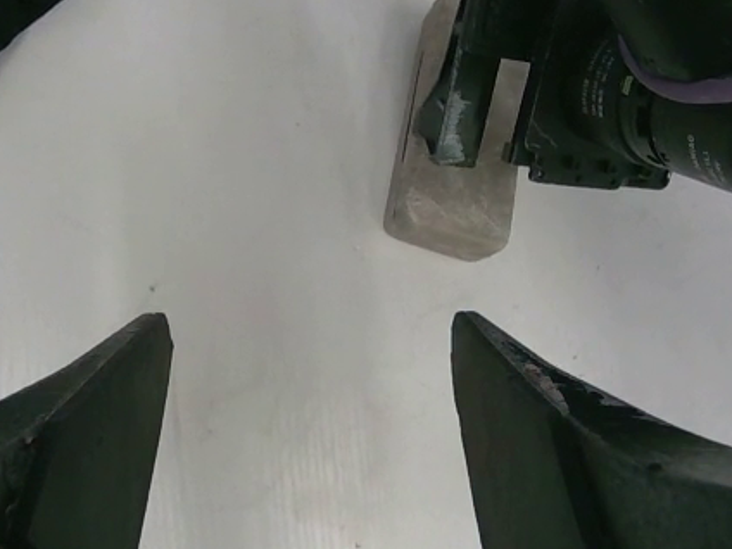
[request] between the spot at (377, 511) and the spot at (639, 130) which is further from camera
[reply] The spot at (377, 511).
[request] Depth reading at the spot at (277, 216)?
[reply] 374 mm.
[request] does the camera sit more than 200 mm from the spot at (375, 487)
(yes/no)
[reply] Yes.
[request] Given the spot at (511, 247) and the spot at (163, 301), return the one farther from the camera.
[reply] The spot at (511, 247).
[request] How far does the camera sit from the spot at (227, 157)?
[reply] 371 mm.
